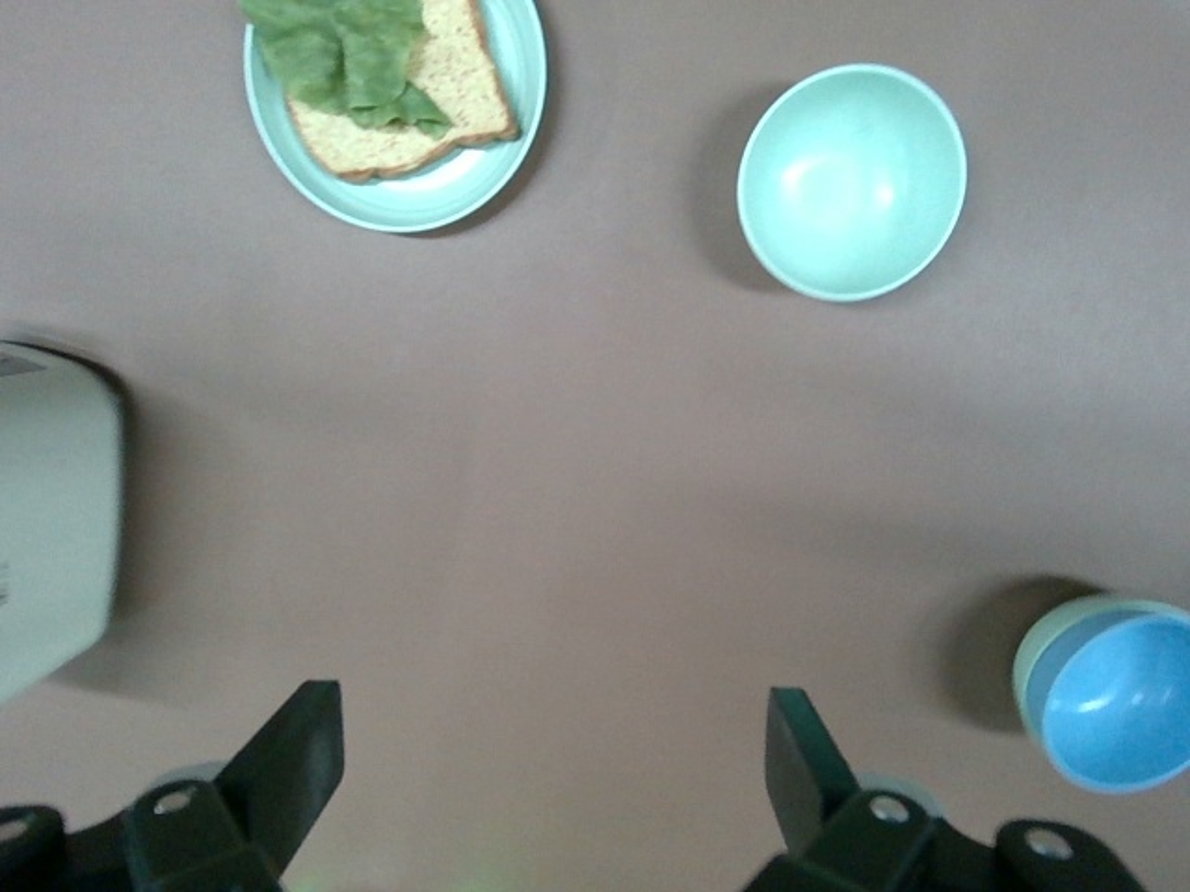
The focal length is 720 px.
**Question:** How far back from the lens is the green bowl, in centimeters? Digits only.
**Answer:** 47.0

**Question:** Is the width of the green bowl above 30 cm? (yes/no)
**Answer:** No.

